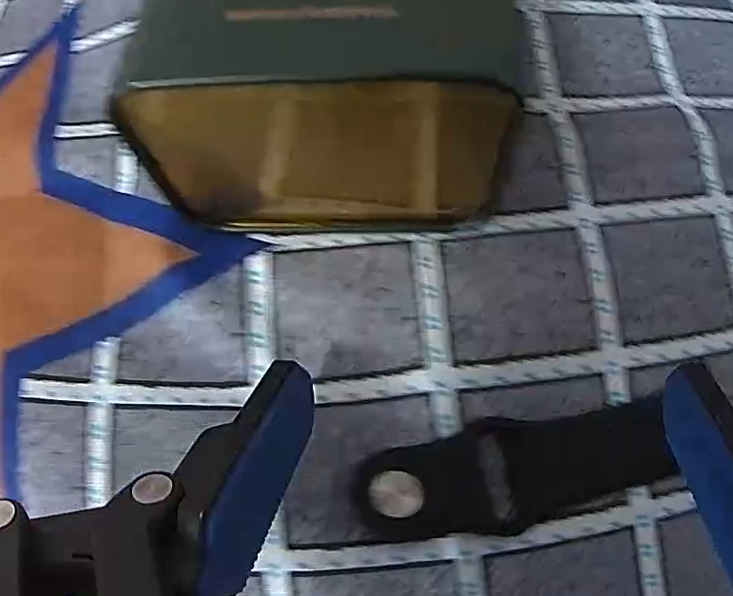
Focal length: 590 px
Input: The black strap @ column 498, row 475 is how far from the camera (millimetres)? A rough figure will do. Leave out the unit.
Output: 126
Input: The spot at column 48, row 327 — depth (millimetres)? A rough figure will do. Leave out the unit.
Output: 143
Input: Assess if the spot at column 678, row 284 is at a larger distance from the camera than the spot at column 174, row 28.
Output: Yep
